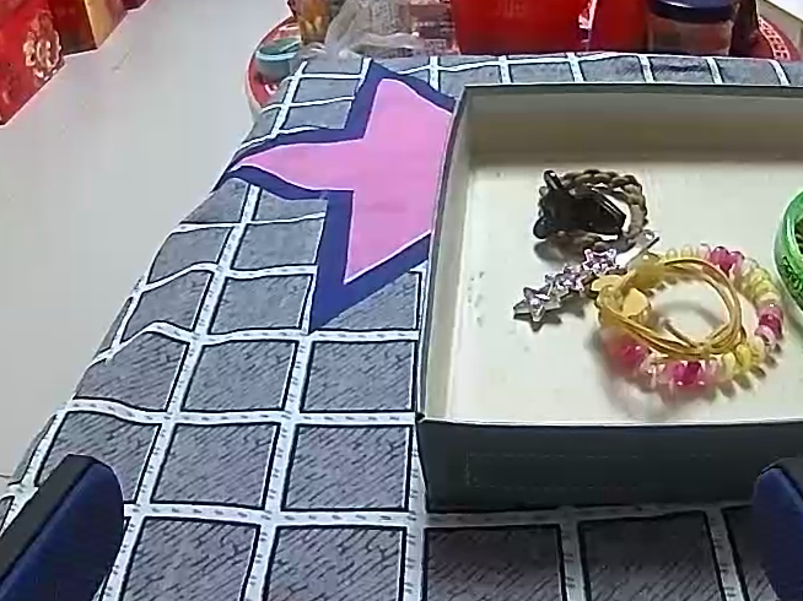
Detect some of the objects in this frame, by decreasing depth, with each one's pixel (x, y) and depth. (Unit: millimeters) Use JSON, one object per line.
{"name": "silver star hair clip", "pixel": [571, 285], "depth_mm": 275}
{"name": "pink beaded bracelet", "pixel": [640, 346], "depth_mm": 239}

